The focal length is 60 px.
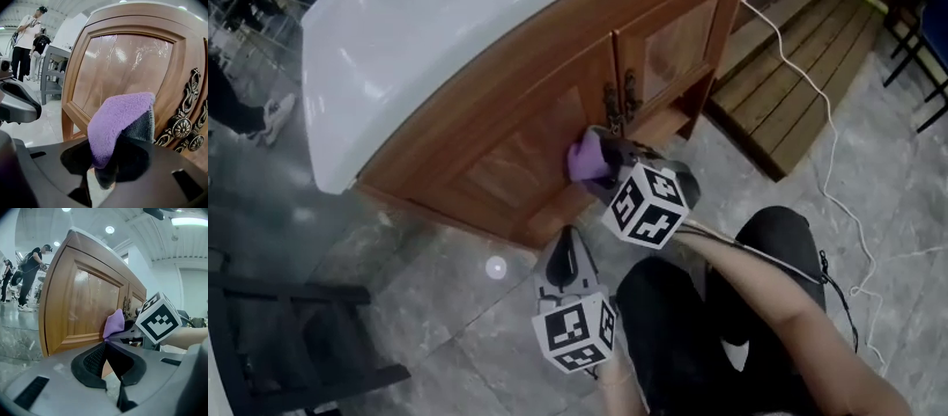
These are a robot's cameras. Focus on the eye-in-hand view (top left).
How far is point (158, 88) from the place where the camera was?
0.201 ft

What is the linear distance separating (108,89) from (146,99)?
0.194 feet

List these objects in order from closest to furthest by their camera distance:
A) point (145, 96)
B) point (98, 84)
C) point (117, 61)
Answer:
point (145, 96) → point (117, 61) → point (98, 84)

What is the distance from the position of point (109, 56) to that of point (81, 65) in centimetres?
7.9

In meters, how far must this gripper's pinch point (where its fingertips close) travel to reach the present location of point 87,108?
0.064

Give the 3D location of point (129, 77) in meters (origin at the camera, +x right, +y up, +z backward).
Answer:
(0.035, 0.038, -0.078)

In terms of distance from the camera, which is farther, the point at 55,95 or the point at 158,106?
the point at 55,95

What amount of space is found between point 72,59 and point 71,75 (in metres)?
0.052

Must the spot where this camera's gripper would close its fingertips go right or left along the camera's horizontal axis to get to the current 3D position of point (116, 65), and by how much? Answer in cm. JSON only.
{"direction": "right", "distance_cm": 2.2}

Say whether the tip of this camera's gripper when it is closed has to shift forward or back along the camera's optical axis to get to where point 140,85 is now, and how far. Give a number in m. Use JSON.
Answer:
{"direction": "back", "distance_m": 0.035}

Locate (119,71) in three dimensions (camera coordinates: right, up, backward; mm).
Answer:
(24, 50, -84)

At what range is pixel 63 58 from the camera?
2.285 feet

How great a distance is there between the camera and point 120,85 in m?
0.086

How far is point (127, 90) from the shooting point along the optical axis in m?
0.082

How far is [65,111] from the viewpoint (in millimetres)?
188

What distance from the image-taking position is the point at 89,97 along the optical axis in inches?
4.92

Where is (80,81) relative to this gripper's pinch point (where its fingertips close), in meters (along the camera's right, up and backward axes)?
(-0.054, 0.107, -0.032)

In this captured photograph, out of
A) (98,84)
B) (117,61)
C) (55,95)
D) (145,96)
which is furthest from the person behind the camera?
(55,95)

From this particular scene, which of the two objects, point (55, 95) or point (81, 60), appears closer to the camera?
point (81, 60)

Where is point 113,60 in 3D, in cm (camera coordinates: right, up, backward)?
(1.5, 7.1, -8.7)

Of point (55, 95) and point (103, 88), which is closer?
point (103, 88)

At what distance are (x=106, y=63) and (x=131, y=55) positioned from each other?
0.043m

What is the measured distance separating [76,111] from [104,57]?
5.46 inches

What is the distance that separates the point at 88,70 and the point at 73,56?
8.8 centimetres

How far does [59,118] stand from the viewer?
2.077 feet

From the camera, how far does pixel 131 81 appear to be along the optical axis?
7.7 centimetres

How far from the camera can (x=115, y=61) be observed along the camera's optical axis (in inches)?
3.38
